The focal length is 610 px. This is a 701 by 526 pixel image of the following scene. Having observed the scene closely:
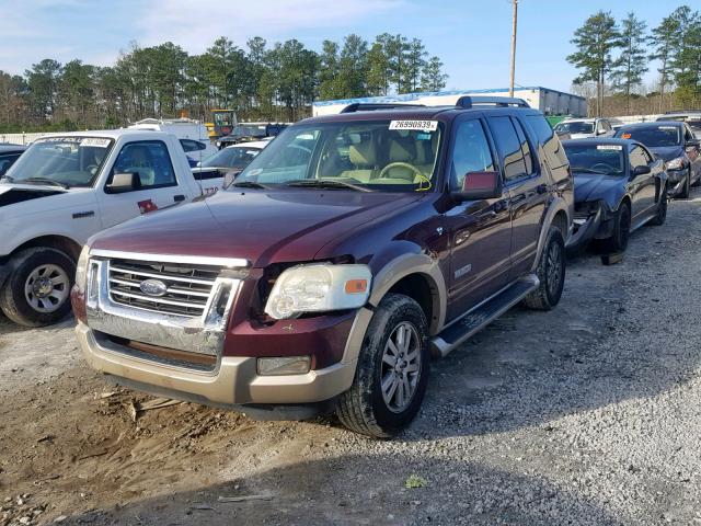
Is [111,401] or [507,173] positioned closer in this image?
[111,401]

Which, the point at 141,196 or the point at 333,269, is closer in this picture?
the point at 333,269

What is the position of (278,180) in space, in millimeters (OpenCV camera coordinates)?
(-546, -630, 4680)

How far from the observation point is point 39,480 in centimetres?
336

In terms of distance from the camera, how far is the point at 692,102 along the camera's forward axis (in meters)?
58.4

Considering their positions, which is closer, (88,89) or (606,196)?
(606,196)

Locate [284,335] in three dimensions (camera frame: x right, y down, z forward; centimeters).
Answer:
(-32, 36, 300)

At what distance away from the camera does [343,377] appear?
314 cm

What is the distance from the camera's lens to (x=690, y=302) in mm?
6246

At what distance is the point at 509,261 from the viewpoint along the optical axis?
5.16m

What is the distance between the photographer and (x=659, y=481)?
10.5 feet

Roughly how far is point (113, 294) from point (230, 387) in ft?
3.14

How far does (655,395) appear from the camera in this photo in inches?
167

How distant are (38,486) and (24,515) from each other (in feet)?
0.95

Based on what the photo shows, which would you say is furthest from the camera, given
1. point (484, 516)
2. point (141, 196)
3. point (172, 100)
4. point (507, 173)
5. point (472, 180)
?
point (172, 100)

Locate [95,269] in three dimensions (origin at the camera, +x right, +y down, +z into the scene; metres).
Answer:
(-1.47, 0.03, 3.55)

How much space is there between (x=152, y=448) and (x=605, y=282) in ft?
18.4

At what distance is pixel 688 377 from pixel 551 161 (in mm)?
2521

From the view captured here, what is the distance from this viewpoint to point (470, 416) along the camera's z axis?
3.92m

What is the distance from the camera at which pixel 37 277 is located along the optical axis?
6.03 meters

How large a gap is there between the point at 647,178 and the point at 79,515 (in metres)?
9.22

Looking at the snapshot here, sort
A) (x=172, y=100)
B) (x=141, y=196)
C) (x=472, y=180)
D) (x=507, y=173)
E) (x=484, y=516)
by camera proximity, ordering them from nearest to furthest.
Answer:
(x=484, y=516), (x=472, y=180), (x=507, y=173), (x=141, y=196), (x=172, y=100)

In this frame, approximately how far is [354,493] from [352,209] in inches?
63.7
